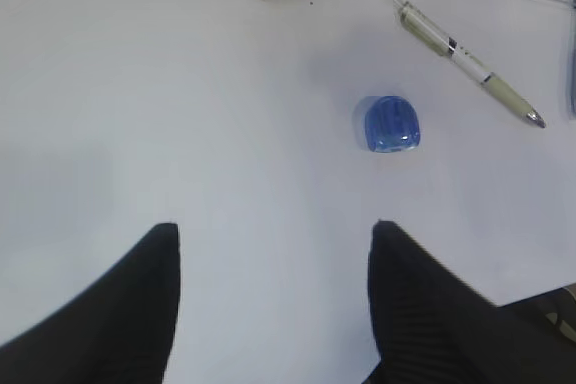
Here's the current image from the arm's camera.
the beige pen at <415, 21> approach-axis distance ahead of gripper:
28.2 centimetres
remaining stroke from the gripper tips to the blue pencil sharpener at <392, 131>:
22.9 centimetres
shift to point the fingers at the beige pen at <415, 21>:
11.0 centimetres right, then 1.4 centimetres up
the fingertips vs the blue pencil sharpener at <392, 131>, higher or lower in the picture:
lower
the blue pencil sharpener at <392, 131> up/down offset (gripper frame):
5.6 centimetres down
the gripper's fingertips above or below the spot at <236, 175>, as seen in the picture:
below
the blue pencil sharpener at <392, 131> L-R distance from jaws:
8.7 centimetres right
